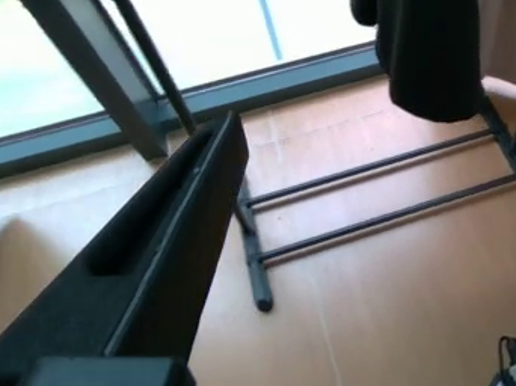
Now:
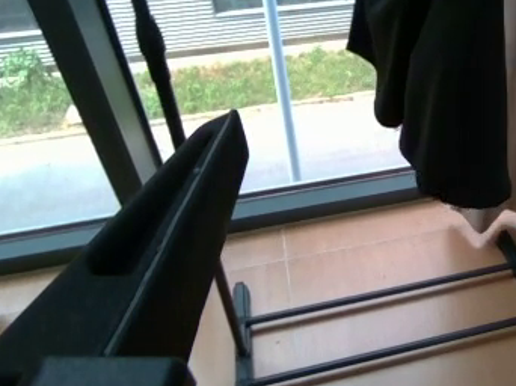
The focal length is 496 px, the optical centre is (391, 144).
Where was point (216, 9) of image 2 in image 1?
out of view
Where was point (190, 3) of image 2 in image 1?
out of view
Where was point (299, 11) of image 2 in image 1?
out of view
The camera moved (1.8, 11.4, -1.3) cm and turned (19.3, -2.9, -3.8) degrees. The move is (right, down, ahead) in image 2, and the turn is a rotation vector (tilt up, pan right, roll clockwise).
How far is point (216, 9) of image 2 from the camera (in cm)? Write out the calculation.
Match in image 1: out of view, so can't triangulate
Estimated depth ≈ 116.6 cm
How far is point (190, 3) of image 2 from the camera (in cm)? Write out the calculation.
Match in image 1: out of view, so can't triangulate
Estimated depth ≈ 113.5 cm
